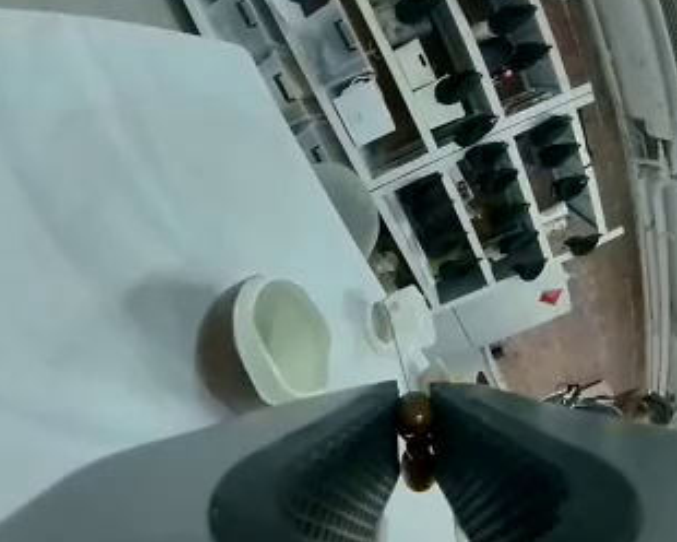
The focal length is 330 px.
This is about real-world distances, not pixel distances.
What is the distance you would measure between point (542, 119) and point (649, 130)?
3.599ft

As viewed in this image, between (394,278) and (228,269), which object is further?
(394,278)

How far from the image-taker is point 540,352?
10.712ft

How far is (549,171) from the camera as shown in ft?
6.000

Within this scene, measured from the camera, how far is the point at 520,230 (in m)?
1.896

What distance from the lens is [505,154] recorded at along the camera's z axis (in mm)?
1662

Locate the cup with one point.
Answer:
(271,339)

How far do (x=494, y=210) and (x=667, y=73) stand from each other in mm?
1520

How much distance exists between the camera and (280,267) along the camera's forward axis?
391 mm

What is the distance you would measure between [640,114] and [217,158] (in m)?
2.821

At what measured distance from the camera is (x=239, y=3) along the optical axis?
4.951 ft

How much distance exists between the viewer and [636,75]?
4.742 ft

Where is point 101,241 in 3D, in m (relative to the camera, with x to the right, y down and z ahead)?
(-0.160, -0.015, 0.207)

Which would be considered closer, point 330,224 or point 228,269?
point 228,269

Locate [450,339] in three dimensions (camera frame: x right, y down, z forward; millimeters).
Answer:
(885, 574, 2557)

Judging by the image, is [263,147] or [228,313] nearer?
[228,313]

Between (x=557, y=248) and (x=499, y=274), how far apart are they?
45.9 centimetres

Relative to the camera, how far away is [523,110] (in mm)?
1521
